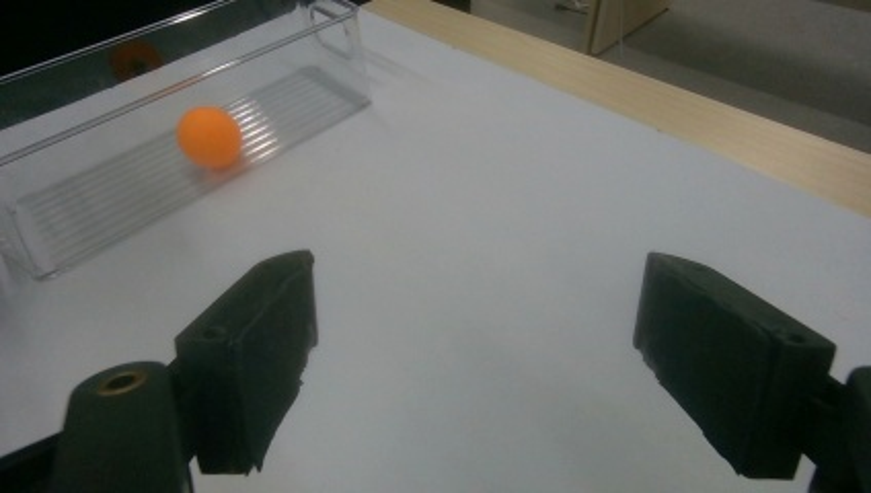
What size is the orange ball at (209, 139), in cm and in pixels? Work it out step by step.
Physical size ≈ 3.9 cm
Opposite edges: (209, 107), (209, 167)
Apparent size = 167 - 107 = 60 px
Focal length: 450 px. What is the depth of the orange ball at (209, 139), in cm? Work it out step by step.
Depth = focal length · physical size / apparent size = 450 · 3.9 / 60 = 29.2 cm
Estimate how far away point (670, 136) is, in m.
0.313
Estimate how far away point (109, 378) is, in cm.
6.2
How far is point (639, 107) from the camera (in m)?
0.369
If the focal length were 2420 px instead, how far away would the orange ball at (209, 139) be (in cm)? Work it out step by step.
Depth = focal length · physical size / apparent size = 2420 · 3.9 / 60 = 157.3 cm
